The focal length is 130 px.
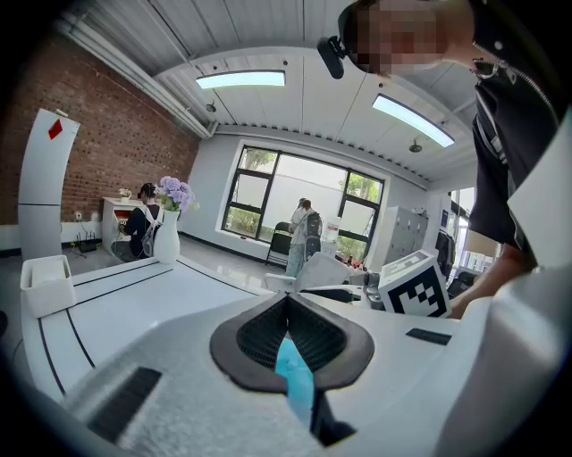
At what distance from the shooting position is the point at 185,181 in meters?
2.831

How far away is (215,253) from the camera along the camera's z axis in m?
2.673

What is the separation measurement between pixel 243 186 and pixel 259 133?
1.279 m

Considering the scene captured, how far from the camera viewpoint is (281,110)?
6.468 ft

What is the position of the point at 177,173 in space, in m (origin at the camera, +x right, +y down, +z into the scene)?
(-2.486, -1.217, 2.511)

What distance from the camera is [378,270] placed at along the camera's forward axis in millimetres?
2329

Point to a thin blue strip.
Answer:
(295, 379)

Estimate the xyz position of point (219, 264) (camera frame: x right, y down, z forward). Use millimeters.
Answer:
(-1173, 685, 2218)

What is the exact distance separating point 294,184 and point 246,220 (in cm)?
141.6

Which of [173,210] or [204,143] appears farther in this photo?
[204,143]

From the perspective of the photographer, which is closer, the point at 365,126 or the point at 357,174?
the point at 365,126

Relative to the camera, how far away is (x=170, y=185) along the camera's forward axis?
1.165 feet

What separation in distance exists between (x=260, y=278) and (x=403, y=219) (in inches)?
115.66

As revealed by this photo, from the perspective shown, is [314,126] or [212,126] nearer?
[314,126]

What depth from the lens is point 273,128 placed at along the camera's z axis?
8.532ft

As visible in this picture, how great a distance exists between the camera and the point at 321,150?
2.666 meters

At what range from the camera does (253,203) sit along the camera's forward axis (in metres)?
3.134

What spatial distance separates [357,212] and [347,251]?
95.9cm
